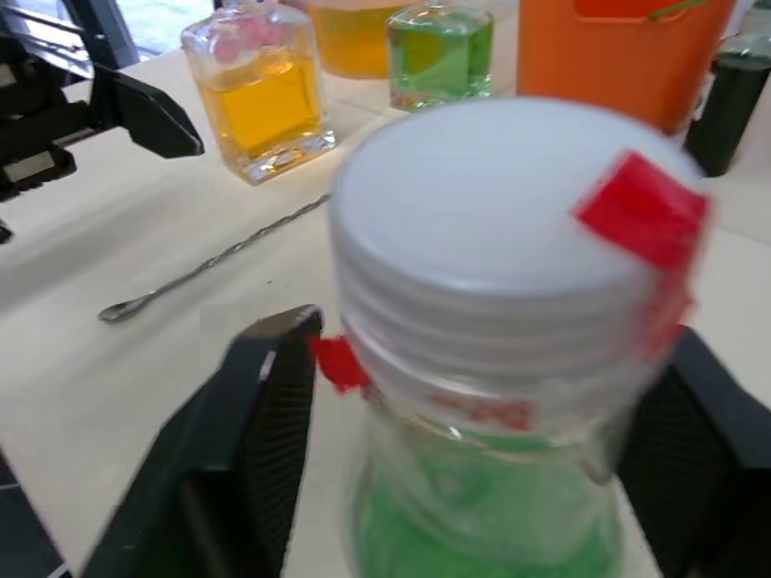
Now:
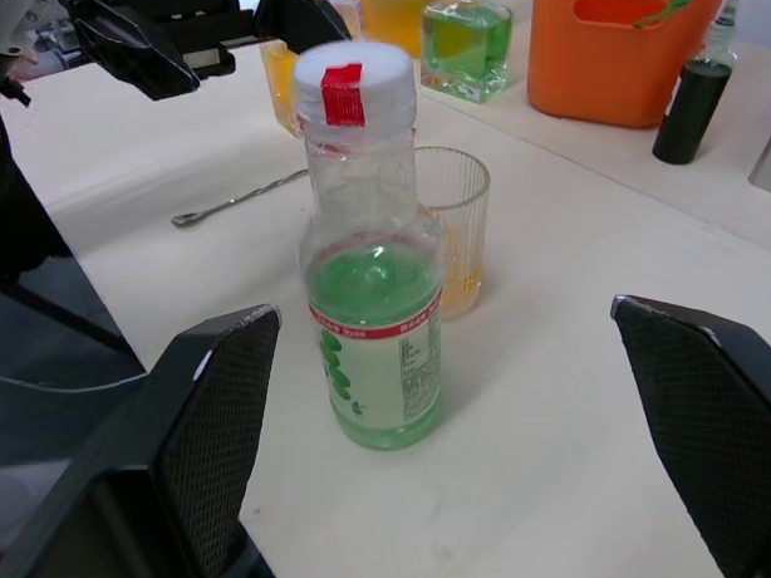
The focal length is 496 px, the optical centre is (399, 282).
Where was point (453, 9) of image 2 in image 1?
[424, 17]
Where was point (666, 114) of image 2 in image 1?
[695, 119]
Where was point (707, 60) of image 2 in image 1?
[745, 52]
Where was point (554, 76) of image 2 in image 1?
[552, 85]
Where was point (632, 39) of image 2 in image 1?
[646, 35]
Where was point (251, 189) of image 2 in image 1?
[201, 259]
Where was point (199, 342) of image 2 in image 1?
on the gripper
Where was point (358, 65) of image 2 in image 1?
moved
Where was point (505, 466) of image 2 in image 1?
out of view
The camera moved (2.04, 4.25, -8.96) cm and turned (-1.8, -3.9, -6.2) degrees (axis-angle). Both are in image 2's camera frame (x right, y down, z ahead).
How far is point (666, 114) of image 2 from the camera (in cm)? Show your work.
Match in image 1: (695, 119)
Lens distortion: small
With the camera's turn undone = (695, 119) rotated by (1.8, 3.9, 6.2) degrees = (764, 130)
Shift in x = 764 - 666 = 98 px
Pixels from centre = 764 - 399 = 365 px
Depth = (focal length · move right - pixels from centre · move ahead) / shift = (496 · 2.04 - 365 · (-8.96)) / 98 = (1011.84 - (-3270.4)) / 98 = 4282.24 / 98 = 43.7 cm
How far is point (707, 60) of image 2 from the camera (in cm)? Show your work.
Match in image 1: (745, 52)
Lens distortion: too large to triangulate
Depth ≈ 39.8 cm
